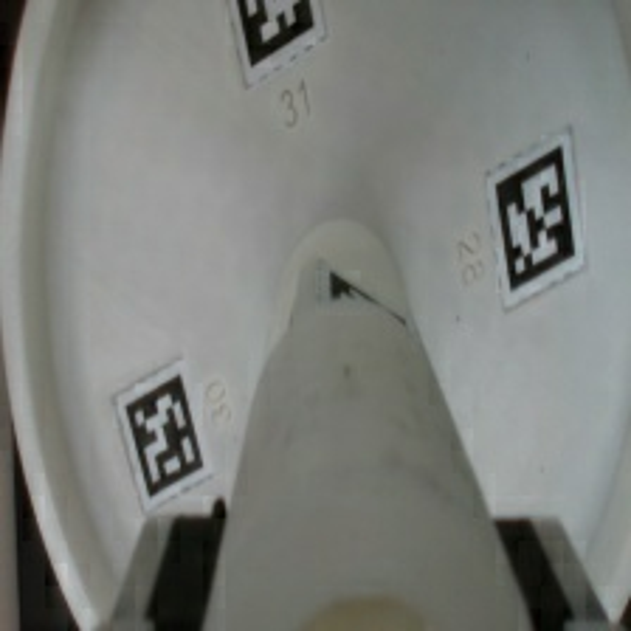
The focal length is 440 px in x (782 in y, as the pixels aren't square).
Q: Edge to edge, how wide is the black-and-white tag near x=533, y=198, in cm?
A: approx. 2.5 centimeters
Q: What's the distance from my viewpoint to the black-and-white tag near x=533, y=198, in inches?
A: approx. 5.4 inches
